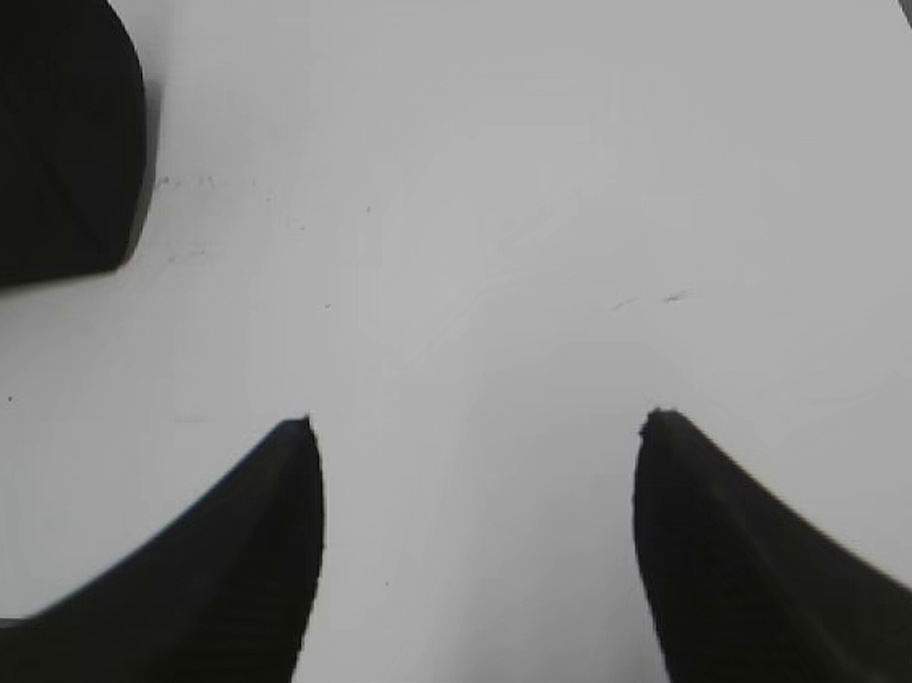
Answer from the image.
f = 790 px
the bag near <39, 118> separation from fingertips (millimetres): 316
